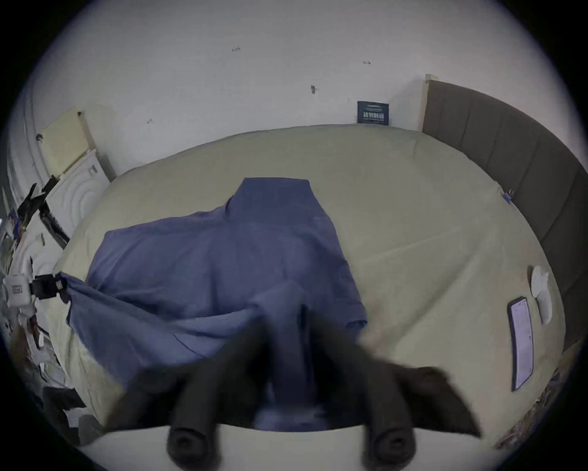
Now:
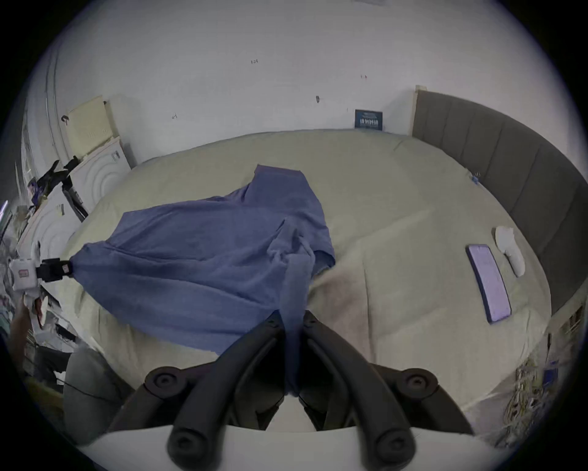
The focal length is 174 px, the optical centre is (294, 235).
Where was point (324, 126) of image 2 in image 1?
[322, 121]
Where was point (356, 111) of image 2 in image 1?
[359, 103]
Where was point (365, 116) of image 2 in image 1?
[369, 109]
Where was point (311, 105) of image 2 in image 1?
[307, 97]
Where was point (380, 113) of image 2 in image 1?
[386, 105]
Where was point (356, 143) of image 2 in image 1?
[366, 144]
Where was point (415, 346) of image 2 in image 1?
out of view
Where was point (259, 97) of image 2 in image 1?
[244, 92]
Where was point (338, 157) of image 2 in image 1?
[349, 168]
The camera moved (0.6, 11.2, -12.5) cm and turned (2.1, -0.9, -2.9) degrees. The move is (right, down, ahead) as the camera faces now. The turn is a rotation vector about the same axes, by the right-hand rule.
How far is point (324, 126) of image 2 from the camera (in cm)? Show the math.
Match in image 1: (322, 121)
Lens distortion: too large to triangulate
Estimated depth ≈ 90.5 cm
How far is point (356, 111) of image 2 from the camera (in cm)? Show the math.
Match in image 1: (359, 103)
Lens distortion: too large to triangulate
Estimated depth ≈ 81.5 cm
